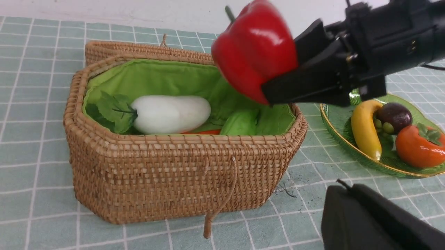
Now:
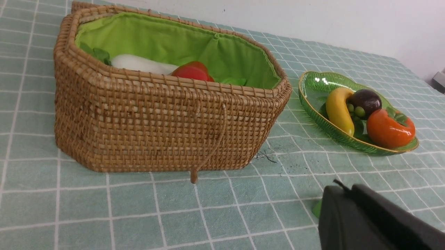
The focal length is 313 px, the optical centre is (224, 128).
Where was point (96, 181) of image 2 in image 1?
[114, 235]
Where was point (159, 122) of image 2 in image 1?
[169, 179]
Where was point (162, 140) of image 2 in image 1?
[174, 193]
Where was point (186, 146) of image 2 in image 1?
[199, 195]
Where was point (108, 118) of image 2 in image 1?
[119, 181]
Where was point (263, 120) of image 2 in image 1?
[276, 165]
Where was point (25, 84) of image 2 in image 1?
[46, 132]
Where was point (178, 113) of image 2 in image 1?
[187, 169]
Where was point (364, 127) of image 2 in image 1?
[394, 144]
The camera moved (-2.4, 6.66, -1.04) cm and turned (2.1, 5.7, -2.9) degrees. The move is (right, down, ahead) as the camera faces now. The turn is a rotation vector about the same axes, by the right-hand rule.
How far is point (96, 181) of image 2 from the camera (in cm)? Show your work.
In image 1: (114, 235)
Lens distortion: small
Corrected for the turn = (114, 235) rotated by (-2.1, -5.7, 2.9) degrees = (70, 246)
Parallax in y = 246 - 181 = 65 px
Pixels from centre = 246 - 128 = 118 px
Depth = (focal length × move down - pixels from centre × move ahead) / parallax = (313 × 6.66 - 118 × (-1.04)) / 65 = (2084.58 - (-122.72)) / 65 = 2207.3 / 65 = 34.0 cm
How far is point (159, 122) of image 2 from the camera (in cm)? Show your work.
In image 1: (169, 179)
Lens distortion: small
Corrected for the turn = (169, 179) rotated by (-2.1, -5.7, 2.9) degrees = (133, 188)
Parallax in y = 188 - 122 = 66 px
Pixels from centre = 188 - 128 = 60 px
Depth = (focal length × move down - pixels from centre × move ahead) / parallax = (313 × 6.66 - 60 × (-1.04)) / 66 = (2084.58 - (-62.4)) / 66 = 2146.98 / 66 = 32.5 cm
